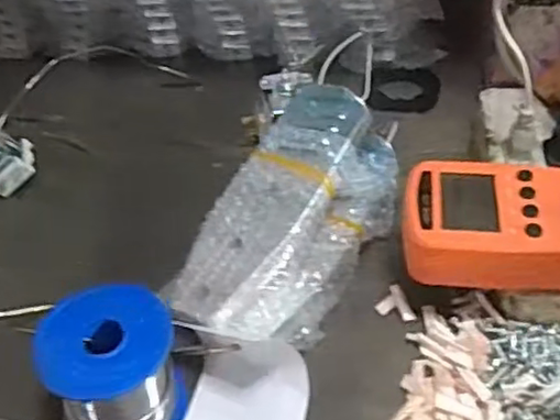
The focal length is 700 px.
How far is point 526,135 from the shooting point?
429mm

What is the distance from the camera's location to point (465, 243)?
0.350 m

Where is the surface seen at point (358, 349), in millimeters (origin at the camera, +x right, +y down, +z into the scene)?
(42, 75, 382)

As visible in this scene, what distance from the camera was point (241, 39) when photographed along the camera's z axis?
59.5 centimetres

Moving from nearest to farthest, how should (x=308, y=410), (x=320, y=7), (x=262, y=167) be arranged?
1. (x=308, y=410)
2. (x=262, y=167)
3. (x=320, y=7)

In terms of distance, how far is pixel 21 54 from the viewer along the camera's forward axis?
61.3 centimetres

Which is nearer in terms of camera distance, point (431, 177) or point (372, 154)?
point (431, 177)

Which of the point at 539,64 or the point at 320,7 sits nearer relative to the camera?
the point at 539,64

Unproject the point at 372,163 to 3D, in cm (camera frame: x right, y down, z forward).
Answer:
(5.8, -2.9, 44.1)

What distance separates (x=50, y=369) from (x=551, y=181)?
26.4 cm

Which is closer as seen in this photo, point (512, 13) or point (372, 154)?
point (372, 154)

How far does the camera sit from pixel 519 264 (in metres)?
0.347

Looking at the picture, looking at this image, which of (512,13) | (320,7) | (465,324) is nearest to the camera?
(465,324)

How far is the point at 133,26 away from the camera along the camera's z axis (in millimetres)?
601

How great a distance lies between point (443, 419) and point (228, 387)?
0.107 m

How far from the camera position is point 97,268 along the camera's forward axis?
1.427ft

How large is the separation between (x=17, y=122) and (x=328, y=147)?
25.9 cm

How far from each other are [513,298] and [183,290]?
0.176 m

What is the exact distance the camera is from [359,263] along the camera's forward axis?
0.421 m

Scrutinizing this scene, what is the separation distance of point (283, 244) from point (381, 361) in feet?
0.263

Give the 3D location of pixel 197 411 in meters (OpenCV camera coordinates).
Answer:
(-0.042, 0.102, 0.355)

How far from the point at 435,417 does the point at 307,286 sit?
0.094 meters

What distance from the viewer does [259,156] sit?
43.0 centimetres
